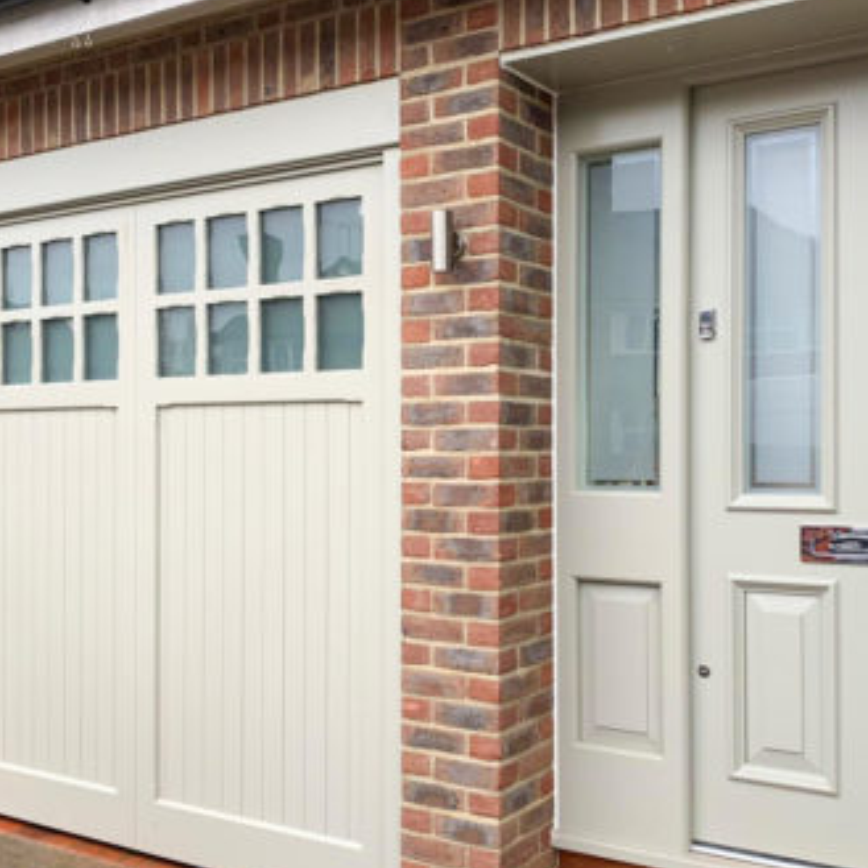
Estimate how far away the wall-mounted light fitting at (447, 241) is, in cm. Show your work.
Opposite edges: (447, 208), (447, 273)
Physical span ≈ 18.6 cm
Span in the image = 273 − 208 = 65 px
Focal length ≈ 1170 px
Distance = focal length × physical span / span in the image = 1170 × 18.6 / 65 = 334.8 cm
